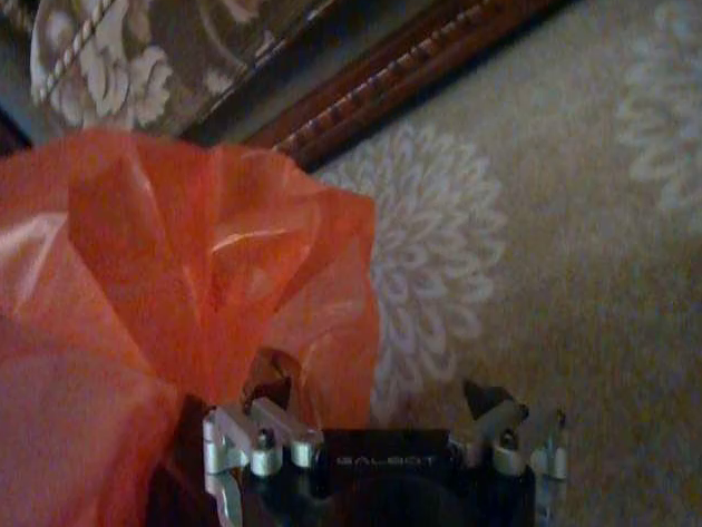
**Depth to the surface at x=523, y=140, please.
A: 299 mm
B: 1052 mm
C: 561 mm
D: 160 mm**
C

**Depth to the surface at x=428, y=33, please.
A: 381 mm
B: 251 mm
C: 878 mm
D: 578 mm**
D

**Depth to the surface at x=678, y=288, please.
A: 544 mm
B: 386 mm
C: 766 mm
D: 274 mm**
B

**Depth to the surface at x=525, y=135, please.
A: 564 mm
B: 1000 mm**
A

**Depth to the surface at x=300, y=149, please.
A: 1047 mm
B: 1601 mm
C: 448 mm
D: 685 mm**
D

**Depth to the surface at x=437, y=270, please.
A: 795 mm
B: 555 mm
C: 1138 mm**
B

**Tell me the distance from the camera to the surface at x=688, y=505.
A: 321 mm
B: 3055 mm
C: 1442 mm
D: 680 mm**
A

